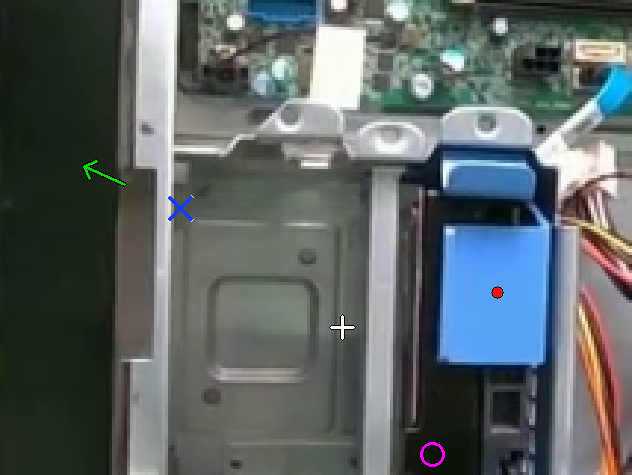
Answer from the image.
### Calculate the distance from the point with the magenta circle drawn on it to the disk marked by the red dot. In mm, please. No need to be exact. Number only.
34

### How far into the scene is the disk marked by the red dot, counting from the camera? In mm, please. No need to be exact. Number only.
178

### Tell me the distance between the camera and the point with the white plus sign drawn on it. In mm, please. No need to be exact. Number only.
338

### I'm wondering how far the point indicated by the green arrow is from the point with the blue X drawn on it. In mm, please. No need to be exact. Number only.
175

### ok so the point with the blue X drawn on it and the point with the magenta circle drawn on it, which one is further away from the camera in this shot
point with the blue X drawn on it

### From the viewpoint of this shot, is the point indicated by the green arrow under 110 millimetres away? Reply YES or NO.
NO

